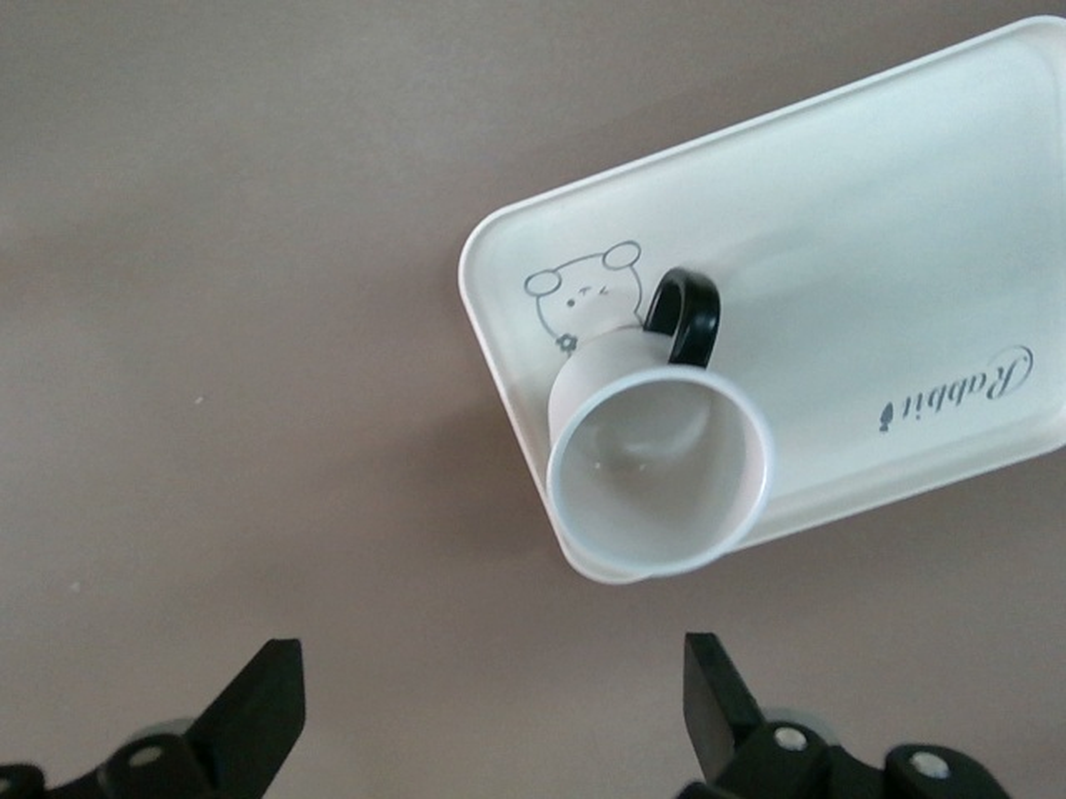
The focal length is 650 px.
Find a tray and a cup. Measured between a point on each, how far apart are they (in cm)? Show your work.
Tray: at (875, 225), depth: about 31.6 cm
Cup: at (660, 461), depth: about 35.2 cm
Difference across the image: about 15.6 cm
Depth difference = 35.2 - 31.6 = 3.6 cm
Total distance = sqrt(difference across the image^2 + depth difference^2) = sqrt(15.6^2 + 3.6^2) = 16.0 cm
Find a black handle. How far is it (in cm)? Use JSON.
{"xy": [687, 303], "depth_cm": 25.9}
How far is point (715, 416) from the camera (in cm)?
33.4
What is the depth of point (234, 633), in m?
0.39
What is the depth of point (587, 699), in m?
0.41
